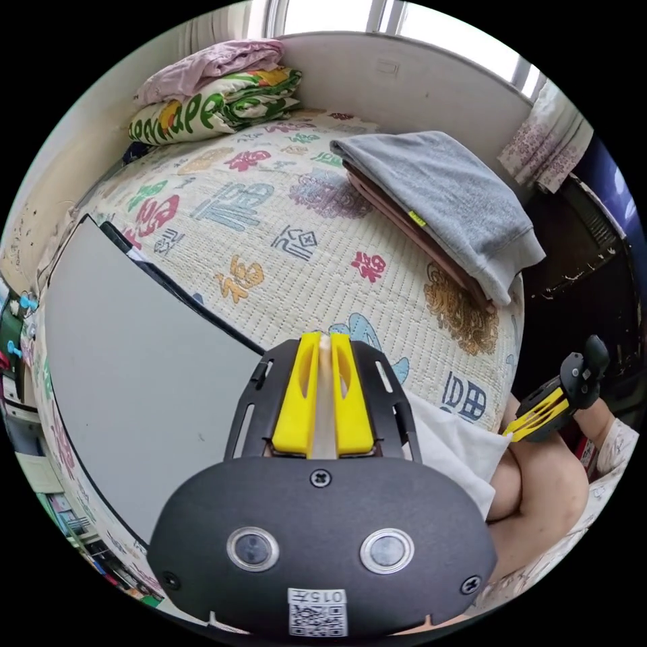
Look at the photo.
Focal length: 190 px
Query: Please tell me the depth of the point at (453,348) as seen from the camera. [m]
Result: 0.295 m
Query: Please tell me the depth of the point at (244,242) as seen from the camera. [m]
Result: 0.322 m
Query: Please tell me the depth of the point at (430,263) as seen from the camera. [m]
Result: 0.342 m
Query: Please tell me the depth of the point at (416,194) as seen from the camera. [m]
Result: 0.286 m
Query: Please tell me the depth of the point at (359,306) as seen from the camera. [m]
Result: 0.302 m
